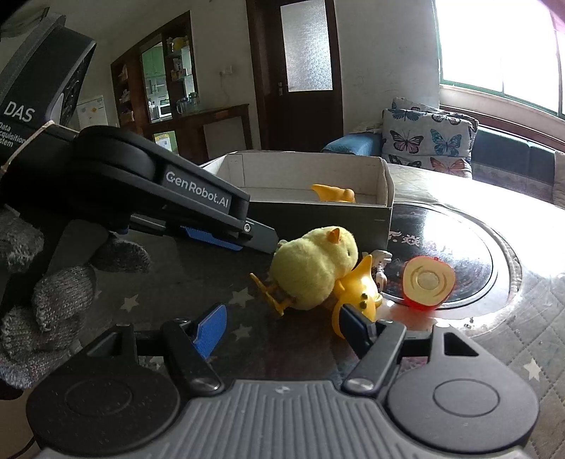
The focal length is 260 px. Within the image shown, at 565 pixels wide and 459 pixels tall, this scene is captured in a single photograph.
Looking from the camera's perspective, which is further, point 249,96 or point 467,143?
point 249,96

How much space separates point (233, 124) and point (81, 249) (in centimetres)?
267.2

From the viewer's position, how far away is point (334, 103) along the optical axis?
1.965 meters

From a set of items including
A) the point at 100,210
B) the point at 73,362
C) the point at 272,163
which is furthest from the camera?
the point at 272,163

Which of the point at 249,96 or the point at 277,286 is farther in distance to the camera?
the point at 249,96

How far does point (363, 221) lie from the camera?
0.815 ft

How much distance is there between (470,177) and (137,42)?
4.360m

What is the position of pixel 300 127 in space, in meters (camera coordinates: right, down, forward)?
(0.161, -1.117, 2.328)

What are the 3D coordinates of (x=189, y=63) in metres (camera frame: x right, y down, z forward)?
(-1.147, -2.221, 2.498)

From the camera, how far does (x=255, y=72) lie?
2.084 metres

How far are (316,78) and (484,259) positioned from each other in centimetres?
248.0

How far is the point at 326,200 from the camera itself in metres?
0.334

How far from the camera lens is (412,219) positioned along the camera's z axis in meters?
0.360

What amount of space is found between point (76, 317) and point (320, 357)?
0.550ft

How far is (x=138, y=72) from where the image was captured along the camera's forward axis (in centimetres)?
303.6

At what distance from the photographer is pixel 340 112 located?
191.5 cm

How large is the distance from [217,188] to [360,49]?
2128 mm

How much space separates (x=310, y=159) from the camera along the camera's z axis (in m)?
0.417

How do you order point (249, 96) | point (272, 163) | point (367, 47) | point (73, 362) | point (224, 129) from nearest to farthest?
point (73, 362) → point (272, 163) → point (367, 47) → point (249, 96) → point (224, 129)

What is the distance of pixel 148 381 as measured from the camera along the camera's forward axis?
0.053 meters

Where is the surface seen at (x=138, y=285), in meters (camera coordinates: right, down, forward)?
(-0.172, 0.048, 0.274)

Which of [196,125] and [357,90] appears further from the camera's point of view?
[196,125]

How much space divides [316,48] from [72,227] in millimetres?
2663
